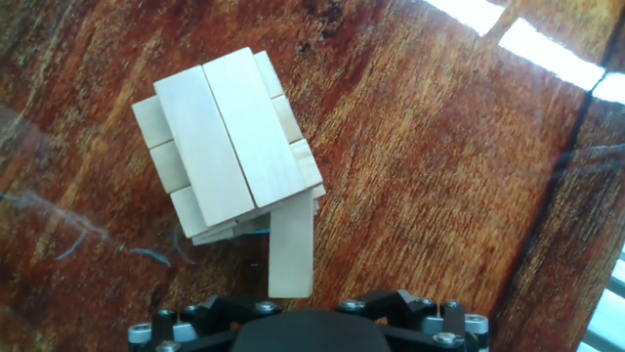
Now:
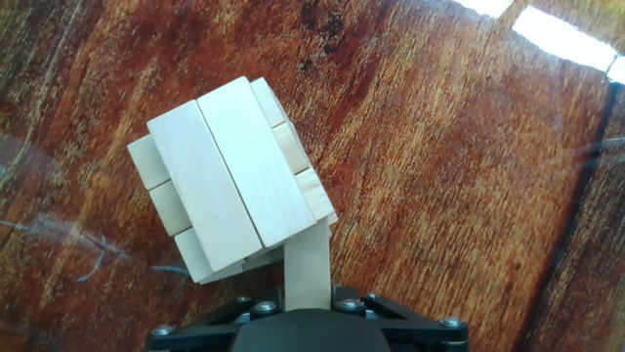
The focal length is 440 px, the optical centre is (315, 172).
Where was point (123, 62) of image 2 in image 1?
[128, 33]
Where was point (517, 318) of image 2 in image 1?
[488, 298]
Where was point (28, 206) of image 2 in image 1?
[26, 166]
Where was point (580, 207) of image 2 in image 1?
[553, 198]
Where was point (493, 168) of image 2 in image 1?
[474, 157]
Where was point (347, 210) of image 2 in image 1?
[334, 188]
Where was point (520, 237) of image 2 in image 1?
[495, 222]
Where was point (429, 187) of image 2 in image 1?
[413, 170]
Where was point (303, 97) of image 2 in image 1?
[299, 78]
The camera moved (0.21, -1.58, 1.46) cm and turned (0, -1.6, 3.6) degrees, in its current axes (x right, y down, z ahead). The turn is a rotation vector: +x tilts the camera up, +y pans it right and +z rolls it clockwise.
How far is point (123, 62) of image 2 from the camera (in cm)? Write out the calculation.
In image 1: (128, 33)
Lens distortion: small
Corrected for the turn = (128, 33) rotated by (0, 1.6, -3.6) degrees = (134, 46)
Shift in y = 46 − 62 = -16 px
Pixels from centre = 46 − 172 = -126 px
Depth = (focal length × move down − pixels from centre × move ahead) / shift = (440 × (-1.58) − (-126) × 1.46) / (-16) = (-695.2 − (-183.96)) / (-16) = -511.24 / (-16) = 32.0 cm
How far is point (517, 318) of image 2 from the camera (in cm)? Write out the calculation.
In image 1: (488, 298)
Lens distortion: small
Corrected for the turn = (488, 298) rotated by (0, 1.6, -3.6) degrees = (510, 288)
Shift in y = 288 − 318 = -30 px
Pixels from centre = 288 − 172 = 116 px
Depth = (focal length × move down − pixels from centre × move ahead) / shift = (440 × (-1.58) − 116 × 1.46) / (-30) = (-695.2 − 169.36) / (-30) = -864.56 / (-30) = 28.8 cm
